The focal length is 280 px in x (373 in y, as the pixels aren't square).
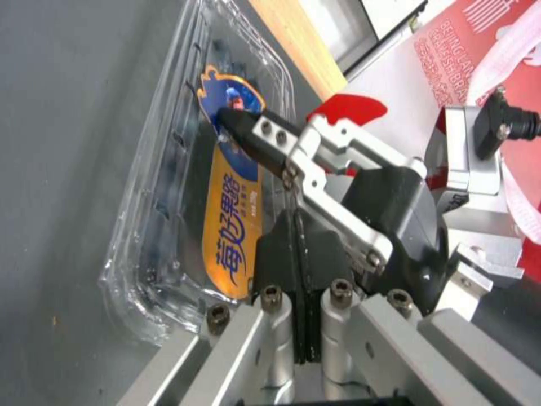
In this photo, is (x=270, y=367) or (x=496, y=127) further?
(x=496, y=127)

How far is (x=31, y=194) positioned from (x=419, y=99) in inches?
11.27

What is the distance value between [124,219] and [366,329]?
0.110 metres

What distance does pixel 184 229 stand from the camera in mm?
152

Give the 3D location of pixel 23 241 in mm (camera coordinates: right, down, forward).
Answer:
(-88, 9, 97)

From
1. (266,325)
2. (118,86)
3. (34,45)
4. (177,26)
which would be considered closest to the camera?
(266,325)

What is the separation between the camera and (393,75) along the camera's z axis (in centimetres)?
28.2

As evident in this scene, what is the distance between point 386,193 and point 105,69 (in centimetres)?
14.8

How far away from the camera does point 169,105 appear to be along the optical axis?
0.562 feet

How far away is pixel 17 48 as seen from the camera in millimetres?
115

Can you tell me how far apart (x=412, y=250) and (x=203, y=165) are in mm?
123

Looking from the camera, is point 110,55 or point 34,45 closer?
point 34,45

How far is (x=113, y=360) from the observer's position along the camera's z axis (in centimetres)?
10.8

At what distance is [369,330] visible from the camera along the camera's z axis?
77mm

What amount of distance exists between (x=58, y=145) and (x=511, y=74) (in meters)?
0.288

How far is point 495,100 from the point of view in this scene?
0.417 ft

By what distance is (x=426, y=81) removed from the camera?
0.255m

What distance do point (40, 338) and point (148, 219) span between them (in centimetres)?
5.6

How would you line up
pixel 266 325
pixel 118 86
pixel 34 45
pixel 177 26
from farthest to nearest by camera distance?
pixel 177 26
pixel 118 86
pixel 34 45
pixel 266 325

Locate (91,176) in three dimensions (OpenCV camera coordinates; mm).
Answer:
(-81, -11, 122)

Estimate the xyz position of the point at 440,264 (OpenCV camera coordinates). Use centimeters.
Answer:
(6.9, 1.7, 11.2)

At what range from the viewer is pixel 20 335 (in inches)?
3.51

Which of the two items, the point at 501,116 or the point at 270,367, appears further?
the point at 501,116
